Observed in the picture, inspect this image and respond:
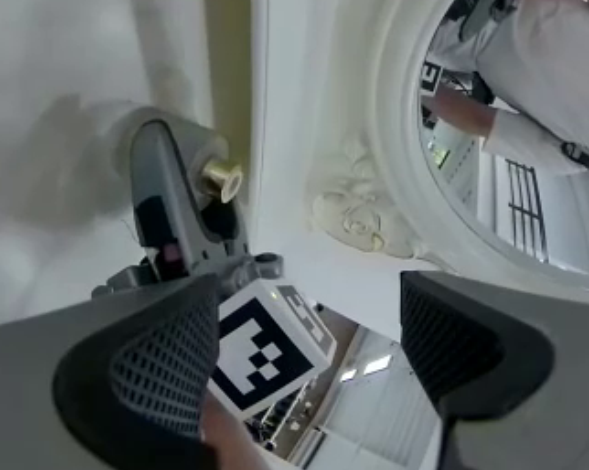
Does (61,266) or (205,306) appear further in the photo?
(61,266)

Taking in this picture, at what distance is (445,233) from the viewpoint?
33.7cm

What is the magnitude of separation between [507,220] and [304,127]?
4.66 m

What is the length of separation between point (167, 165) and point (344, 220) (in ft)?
0.98

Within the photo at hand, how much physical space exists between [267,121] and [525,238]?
4.84 m

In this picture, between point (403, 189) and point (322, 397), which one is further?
point (322, 397)

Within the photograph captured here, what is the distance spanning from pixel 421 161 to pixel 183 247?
26.2 cm

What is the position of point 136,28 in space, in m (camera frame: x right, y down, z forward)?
(-0.118, -0.139, 0.144)

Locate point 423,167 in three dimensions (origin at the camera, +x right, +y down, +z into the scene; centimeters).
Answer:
(15.0, -7.2, 29.4)

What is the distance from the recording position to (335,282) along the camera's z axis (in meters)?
0.69

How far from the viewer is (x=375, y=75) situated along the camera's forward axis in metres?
0.22

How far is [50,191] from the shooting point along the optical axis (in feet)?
0.56

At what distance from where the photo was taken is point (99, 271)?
26.4 cm

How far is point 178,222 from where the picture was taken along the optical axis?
0.15 m

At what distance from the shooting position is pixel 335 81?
256mm

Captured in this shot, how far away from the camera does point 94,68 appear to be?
142mm

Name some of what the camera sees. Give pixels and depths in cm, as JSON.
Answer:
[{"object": "gold cap", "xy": [216, 180], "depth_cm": 19.2}]

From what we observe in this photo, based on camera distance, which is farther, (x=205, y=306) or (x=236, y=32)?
(x=236, y=32)
